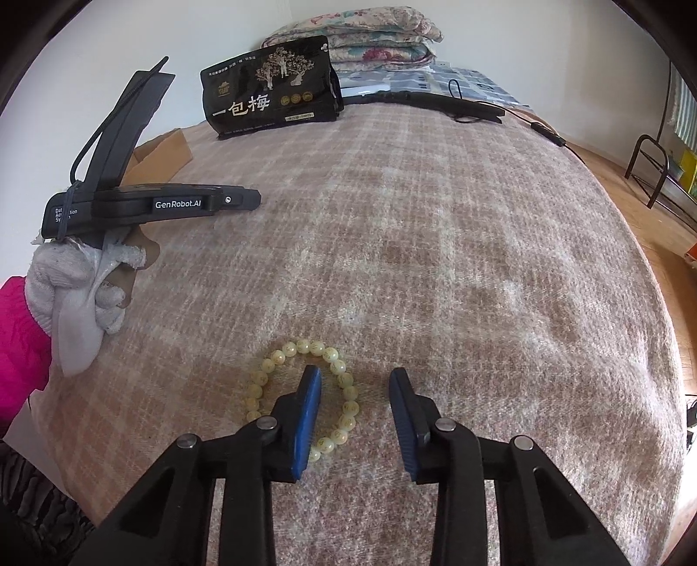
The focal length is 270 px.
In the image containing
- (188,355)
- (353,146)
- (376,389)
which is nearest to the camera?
(376,389)

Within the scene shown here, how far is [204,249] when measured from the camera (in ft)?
0.645

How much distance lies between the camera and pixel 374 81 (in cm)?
62.3

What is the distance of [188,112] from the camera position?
581 millimetres

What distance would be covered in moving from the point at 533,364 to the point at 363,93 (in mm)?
497

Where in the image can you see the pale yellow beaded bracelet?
(350, 393)

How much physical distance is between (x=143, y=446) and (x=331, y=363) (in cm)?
13.5

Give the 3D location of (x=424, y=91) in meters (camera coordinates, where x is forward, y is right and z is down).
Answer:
(0.503, 0.187, -0.537)

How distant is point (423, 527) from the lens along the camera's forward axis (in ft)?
0.271

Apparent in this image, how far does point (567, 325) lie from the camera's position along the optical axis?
124 millimetres

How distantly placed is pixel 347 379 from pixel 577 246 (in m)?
0.204

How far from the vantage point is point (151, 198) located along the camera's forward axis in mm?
110

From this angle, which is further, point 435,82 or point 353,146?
point 435,82

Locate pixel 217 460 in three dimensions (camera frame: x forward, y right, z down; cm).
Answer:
(6.2, -3.9, 4.7)

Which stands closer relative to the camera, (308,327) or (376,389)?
(376,389)

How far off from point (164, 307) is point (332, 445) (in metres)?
0.159

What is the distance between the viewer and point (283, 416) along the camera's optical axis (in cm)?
8.1

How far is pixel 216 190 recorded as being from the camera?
5.77 inches
